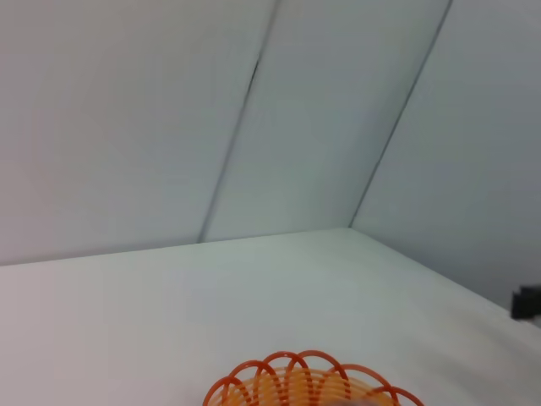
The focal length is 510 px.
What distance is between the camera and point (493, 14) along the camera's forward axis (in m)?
0.821

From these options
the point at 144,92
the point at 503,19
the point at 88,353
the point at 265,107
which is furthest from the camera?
the point at 503,19

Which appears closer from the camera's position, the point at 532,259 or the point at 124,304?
the point at 124,304

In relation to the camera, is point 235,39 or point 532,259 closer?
point 235,39

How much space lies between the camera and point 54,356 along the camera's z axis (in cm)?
32.8

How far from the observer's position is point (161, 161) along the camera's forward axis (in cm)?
49.5

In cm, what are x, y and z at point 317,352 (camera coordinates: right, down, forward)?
(3.5, 9.8, 34.6)

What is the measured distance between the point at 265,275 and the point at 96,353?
0.250m

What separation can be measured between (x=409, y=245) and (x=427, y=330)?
321 mm

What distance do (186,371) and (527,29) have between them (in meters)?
0.743

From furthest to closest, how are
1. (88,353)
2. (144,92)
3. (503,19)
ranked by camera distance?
(503,19)
(144,92)
(88,353)

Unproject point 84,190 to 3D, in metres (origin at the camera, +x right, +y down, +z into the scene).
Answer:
(-0.153, -0.012, 0.442)

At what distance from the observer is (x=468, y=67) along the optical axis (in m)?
0.841

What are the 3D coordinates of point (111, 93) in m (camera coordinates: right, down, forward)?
(-0.125, -0.091, 0.422)

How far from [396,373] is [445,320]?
20.2 centimetres

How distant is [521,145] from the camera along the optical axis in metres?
0.808

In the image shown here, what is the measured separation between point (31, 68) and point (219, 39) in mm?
184

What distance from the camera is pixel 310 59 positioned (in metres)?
0.615

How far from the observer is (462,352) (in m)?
0.567

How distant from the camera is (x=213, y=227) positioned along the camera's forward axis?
60.5 centimetres

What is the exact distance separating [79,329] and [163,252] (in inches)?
6.87

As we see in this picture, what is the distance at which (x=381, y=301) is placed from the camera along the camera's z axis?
0.622m
